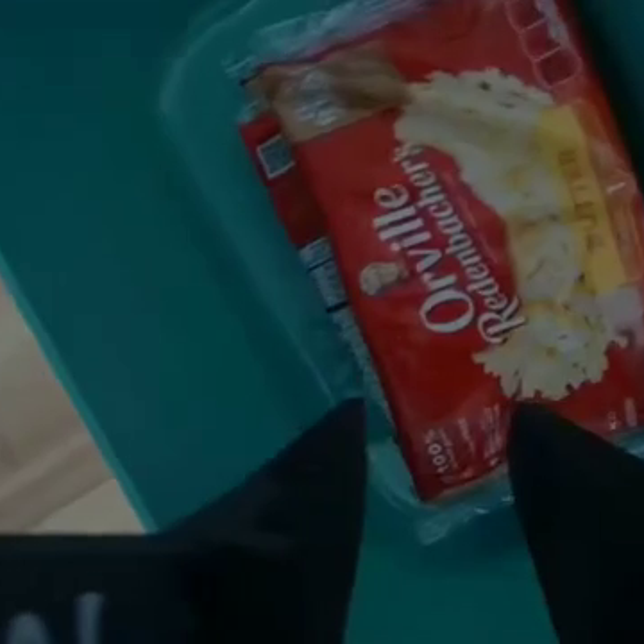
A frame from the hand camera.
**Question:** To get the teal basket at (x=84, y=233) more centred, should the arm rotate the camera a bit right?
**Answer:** no

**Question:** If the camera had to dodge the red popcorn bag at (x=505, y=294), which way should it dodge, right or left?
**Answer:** left

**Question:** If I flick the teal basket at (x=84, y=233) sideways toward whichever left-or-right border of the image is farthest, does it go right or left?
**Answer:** right

